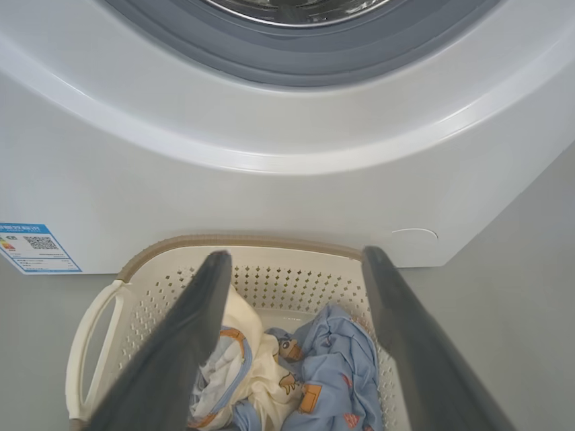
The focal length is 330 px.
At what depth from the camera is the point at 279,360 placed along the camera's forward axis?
36.9 centimetres

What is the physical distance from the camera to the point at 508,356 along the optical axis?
0.46m

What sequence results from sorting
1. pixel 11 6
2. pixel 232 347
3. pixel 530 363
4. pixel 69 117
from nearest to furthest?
pixel 11 6 < pixel 69 117 < pixel 232 347 < pixel 530 363

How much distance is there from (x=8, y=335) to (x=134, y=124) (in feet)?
1.05

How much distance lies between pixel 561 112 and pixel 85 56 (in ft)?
1.25

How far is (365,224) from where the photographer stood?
39.6 centimetres

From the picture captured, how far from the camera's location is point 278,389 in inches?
12.46

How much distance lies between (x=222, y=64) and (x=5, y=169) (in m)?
0.20

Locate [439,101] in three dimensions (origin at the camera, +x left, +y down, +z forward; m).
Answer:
(-0.130, -0.098, 0.273)

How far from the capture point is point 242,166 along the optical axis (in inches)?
11.79

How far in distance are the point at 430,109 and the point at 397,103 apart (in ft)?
0.10

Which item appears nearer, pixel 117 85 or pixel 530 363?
pixel 117 85

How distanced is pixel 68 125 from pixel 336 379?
31.3cm

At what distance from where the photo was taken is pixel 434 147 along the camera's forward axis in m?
0.30

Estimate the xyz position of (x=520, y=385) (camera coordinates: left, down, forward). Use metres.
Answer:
(-0.318, 0.233, 0.439)

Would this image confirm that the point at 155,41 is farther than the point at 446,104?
No

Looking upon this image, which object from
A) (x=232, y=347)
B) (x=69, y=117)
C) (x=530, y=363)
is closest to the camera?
(x=69, y=117)

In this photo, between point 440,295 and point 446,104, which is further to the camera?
point 440,295

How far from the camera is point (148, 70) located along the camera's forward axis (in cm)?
23.0

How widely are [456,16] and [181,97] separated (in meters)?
0.21

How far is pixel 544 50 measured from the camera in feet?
0.78

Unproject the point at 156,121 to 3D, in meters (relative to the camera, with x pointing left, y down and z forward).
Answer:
(0.102, -0.074, 0.262)

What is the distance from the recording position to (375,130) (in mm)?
294
